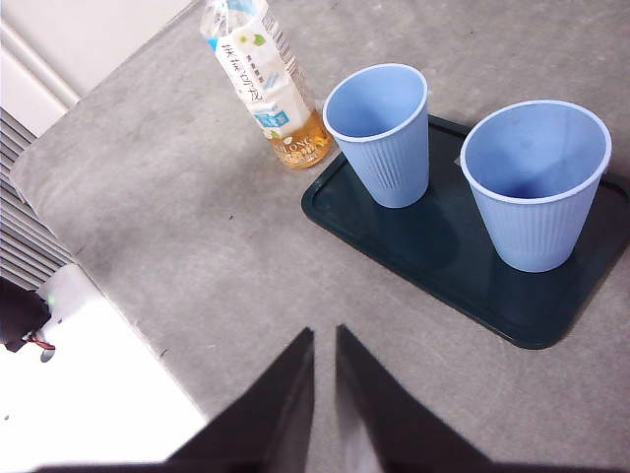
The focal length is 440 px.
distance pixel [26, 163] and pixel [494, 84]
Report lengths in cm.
73.1 centimetres
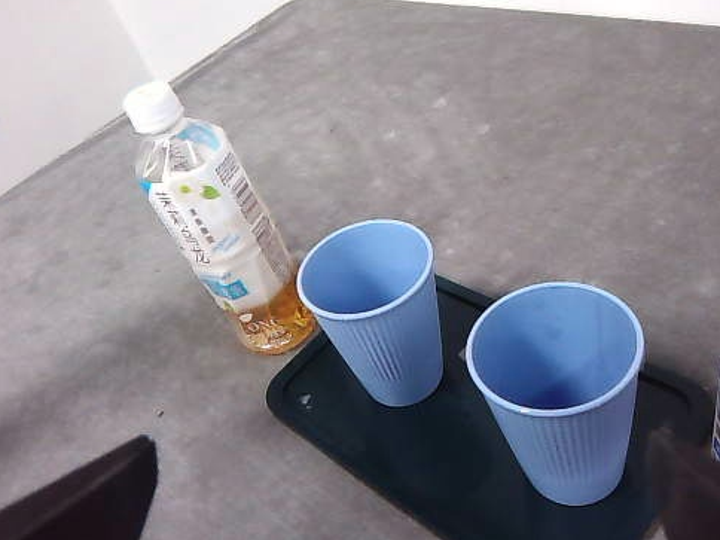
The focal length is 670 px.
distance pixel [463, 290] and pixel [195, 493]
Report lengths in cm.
23.9 centimetres
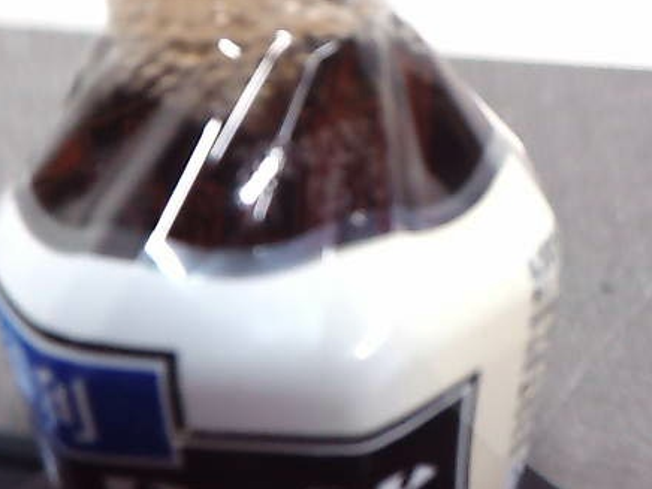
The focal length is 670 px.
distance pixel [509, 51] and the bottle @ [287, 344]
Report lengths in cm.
57.9 centimetres
